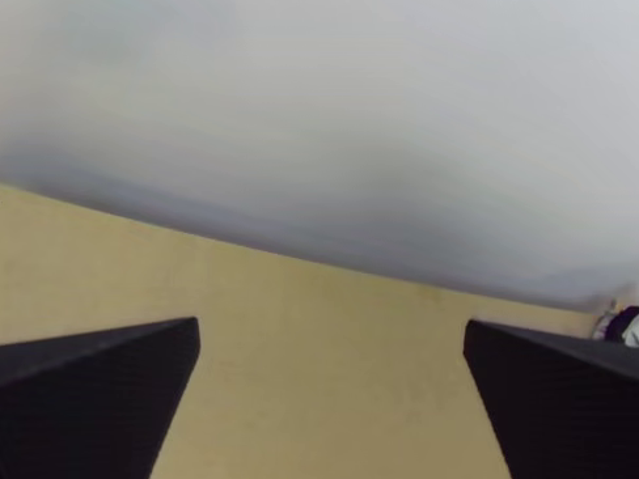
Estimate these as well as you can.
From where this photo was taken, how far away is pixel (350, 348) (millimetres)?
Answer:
522
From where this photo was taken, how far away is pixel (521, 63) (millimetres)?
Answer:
405
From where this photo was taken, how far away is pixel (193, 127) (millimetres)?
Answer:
482
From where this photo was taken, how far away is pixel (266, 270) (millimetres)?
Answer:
531
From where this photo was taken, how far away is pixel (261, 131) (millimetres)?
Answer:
491
